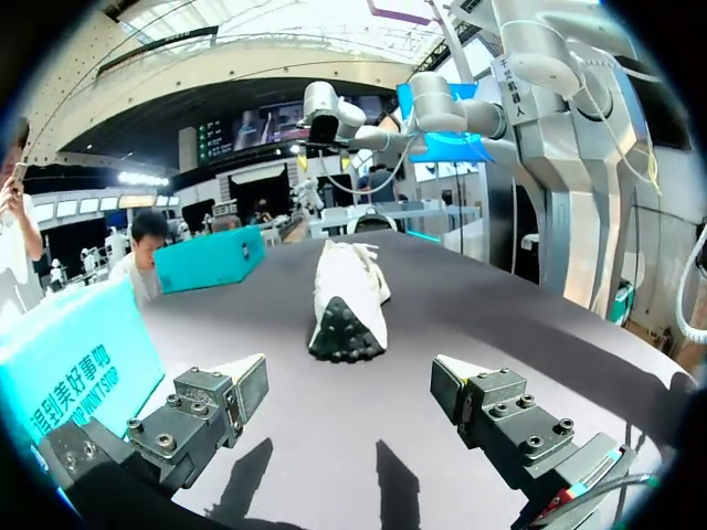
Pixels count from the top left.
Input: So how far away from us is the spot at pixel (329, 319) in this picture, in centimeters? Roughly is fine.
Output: The depth is 23 centimeters.
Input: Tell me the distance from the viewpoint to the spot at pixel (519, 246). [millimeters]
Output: That's 1697 millimeters.
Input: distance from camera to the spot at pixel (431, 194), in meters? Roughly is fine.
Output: It's about 4.46 meters away.
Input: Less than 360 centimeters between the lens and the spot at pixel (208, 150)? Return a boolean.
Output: False
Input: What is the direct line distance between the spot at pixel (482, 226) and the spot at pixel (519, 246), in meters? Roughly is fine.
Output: Just about 0.51 meters.
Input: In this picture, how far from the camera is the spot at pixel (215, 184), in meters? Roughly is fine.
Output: 4.96 meters from the camera.
